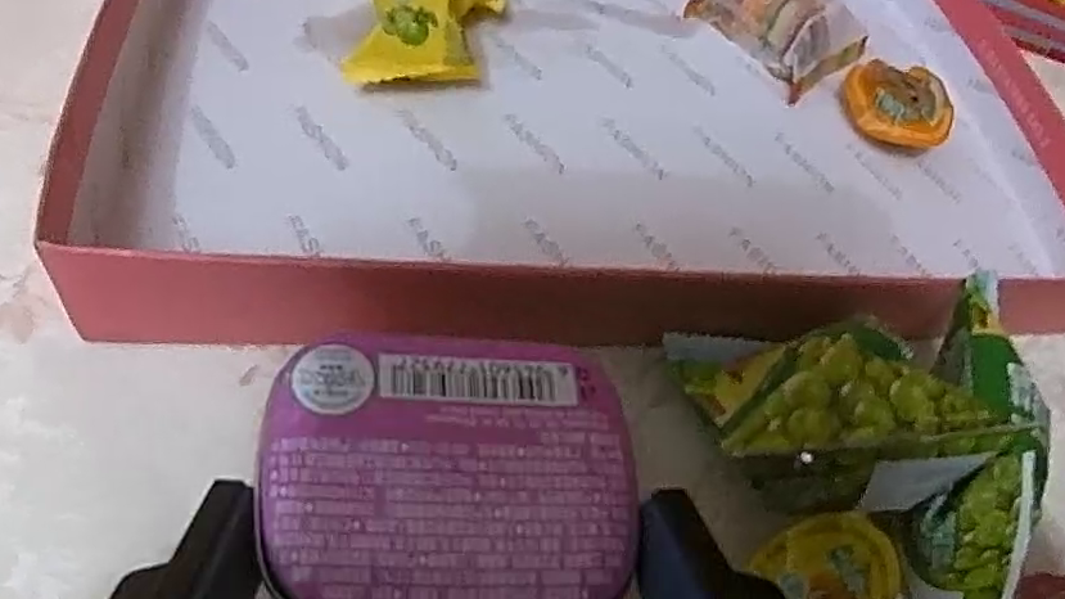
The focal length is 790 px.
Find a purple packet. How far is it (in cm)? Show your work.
Pixel: (429, 483)
Opposite edges: (258, 480), (633, 480)
Apparent size = 633 - 258 = 375 px
True size ~ 5.5 cm
Distance from the camera = focal length * true size / apparent size = 790 * 5.5 / 375 = 11.6 cm
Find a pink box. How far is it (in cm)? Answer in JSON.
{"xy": [622, 181], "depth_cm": 19.1}
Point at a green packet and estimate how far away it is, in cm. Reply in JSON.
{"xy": [965, 541], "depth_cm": 11.2}
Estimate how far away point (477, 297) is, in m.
0.142
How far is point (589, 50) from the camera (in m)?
0.219
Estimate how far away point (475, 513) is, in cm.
10.8
